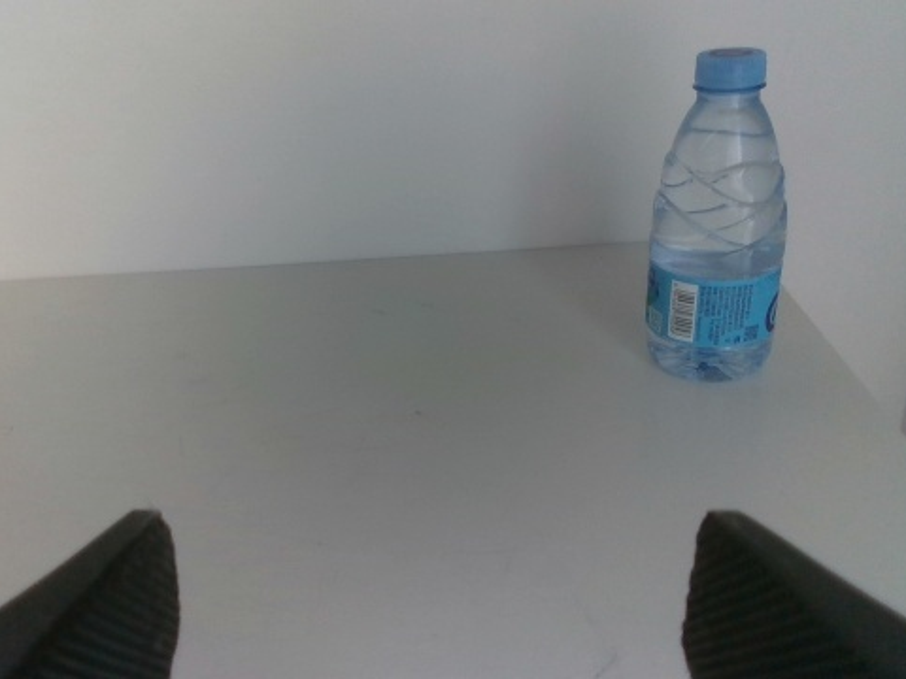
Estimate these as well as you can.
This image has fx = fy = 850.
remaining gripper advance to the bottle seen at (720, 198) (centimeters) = 30.5
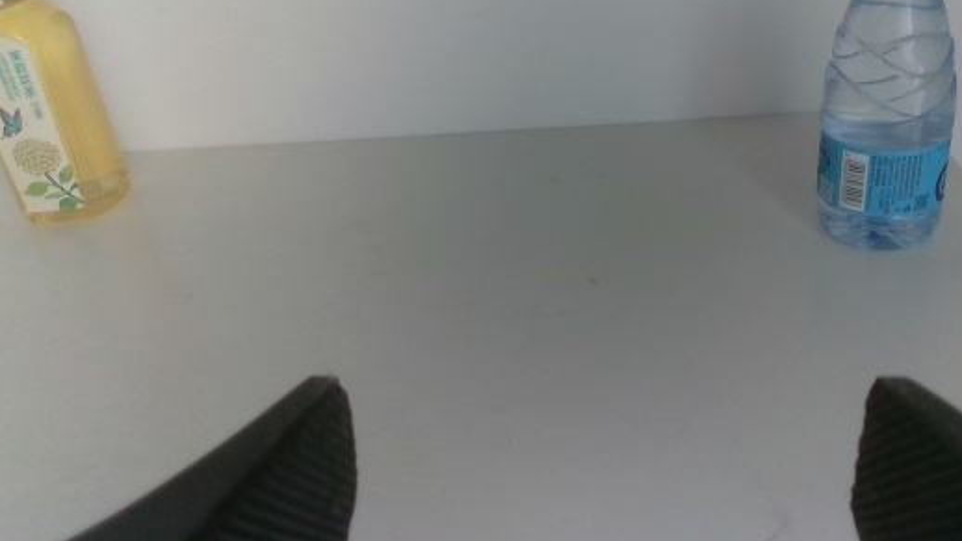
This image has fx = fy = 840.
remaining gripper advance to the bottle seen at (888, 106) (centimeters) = 30.3
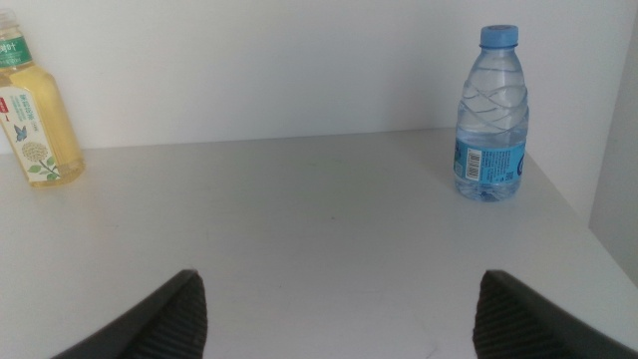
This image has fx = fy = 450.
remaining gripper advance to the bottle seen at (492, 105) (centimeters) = 30.4
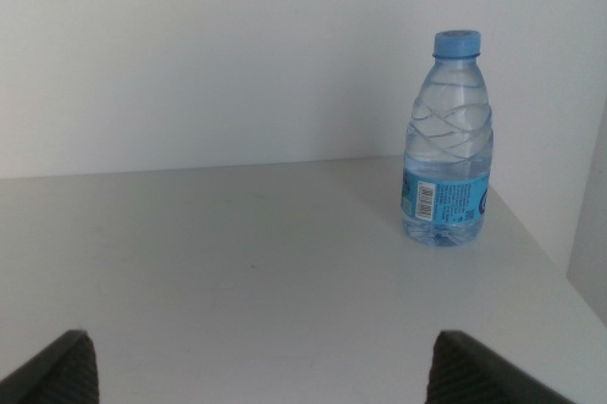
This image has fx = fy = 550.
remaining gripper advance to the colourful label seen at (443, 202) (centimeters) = 30.2
